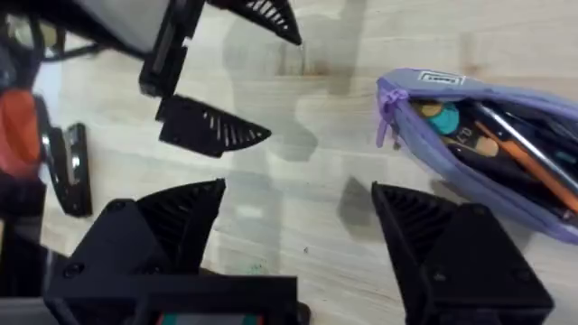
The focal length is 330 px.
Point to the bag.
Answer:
(506, 181)

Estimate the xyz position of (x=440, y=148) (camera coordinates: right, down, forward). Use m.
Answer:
(0.118, -0.008, 0.265)

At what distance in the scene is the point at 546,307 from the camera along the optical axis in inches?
3.81

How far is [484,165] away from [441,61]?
0.419 feet

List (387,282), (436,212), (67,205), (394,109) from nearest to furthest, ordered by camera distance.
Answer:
(436,212), (394,109), (387,282), (67,205)

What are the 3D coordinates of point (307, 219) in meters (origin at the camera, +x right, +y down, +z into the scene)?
(0.018, 0.079, 0.419)

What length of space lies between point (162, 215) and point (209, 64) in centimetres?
40.9

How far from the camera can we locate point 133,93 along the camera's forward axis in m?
0.592

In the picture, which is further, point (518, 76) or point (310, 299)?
point (310, 299)

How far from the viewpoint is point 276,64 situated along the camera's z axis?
0.452 metres

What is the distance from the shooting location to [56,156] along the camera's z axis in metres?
0.631

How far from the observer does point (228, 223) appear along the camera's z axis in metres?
0.479

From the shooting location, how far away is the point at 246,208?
1.524ft

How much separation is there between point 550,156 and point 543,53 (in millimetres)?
108

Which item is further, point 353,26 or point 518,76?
point 353,26

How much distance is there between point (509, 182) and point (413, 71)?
134 millimetres

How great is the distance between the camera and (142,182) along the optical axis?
570 mm

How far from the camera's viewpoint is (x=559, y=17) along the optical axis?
12.17 inches
